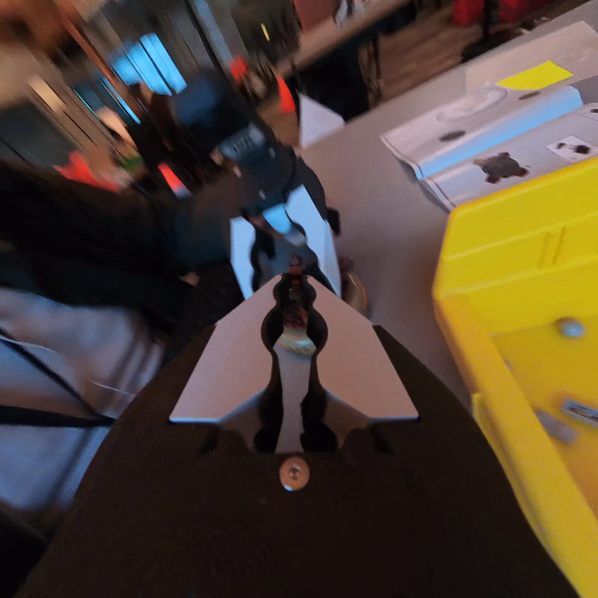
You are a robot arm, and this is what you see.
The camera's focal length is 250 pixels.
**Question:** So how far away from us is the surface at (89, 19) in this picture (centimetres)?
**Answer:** 413.0 cm

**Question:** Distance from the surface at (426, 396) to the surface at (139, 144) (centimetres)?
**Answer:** 273.7 cm

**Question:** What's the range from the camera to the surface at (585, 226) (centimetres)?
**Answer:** 11.8 cm

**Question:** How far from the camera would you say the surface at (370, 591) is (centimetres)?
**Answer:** 3.7 cm

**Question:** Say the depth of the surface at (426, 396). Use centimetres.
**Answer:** 6.9 cm

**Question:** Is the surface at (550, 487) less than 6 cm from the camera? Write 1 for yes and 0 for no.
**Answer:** 0

